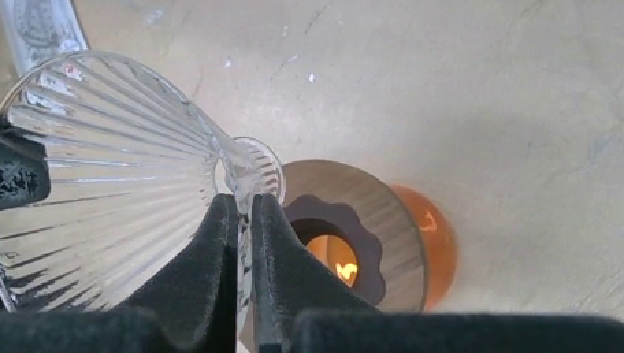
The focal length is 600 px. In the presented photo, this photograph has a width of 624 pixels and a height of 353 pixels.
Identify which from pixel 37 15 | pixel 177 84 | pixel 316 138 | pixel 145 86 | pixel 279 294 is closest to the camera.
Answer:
pixel 279 294

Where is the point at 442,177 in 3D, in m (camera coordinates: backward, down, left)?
(-0.395, 0.000, -0.083)

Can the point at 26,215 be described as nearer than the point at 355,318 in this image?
No

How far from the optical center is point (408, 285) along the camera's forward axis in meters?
0.256

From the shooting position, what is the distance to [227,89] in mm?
455

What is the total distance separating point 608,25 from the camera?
1.202 ft

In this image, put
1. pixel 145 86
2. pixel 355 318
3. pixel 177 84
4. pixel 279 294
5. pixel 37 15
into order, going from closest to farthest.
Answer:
pixel 355 318 → pixel 279 294 → pixel 145 86 → pixel 177 84 → pixel 37 15

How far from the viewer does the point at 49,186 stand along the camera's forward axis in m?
0.170

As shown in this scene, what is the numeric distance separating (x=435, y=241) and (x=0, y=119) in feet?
0.928

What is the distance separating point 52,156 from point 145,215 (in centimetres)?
3.7

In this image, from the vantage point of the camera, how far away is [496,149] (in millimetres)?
384

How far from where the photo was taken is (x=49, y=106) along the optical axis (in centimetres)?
17.2

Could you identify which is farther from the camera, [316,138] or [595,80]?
[316,138]

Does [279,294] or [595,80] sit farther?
[595,80]

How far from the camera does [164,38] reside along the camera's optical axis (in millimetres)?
479

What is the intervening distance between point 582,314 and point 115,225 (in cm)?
28.3

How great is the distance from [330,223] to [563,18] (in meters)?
0.215

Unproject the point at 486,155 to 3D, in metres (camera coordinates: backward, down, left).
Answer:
(-0.386, -0.014, -0.108)

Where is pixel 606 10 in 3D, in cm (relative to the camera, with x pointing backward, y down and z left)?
(-36.7, -10.0, -17.5)

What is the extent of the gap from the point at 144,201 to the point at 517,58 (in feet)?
0.897

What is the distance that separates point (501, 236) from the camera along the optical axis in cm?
38.0

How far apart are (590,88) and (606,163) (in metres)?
0.046

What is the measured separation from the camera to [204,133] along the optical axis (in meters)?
0.187
